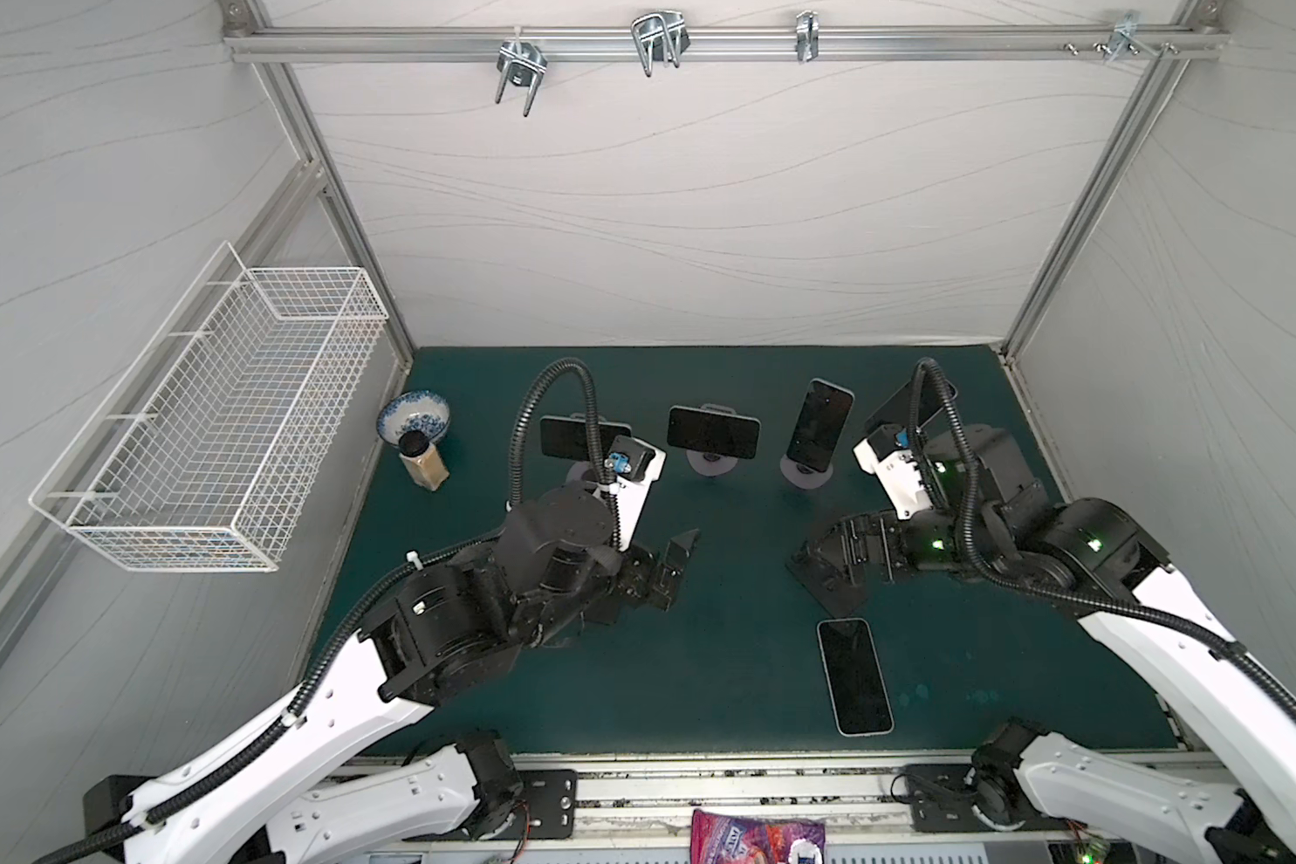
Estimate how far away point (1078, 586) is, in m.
0.458
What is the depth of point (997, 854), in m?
0.728
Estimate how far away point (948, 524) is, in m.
0.568
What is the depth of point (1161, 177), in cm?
91.1
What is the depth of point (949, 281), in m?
1.165
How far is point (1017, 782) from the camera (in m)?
0.644
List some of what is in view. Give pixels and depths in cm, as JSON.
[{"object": "white-edged phone", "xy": [861, 702], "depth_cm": 82.4}, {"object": "aluminium base rail", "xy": [526, 798], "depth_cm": 75.1}, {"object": "white wire basket", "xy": [206, 445], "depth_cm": 69.9}, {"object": "round stand of upright phone", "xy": [796, 473], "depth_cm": 106.2}, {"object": "upright phone on round stand", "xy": [824, 414], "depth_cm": 96.1}, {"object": "blue white bowl", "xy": [412, 408], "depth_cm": 110.3}]
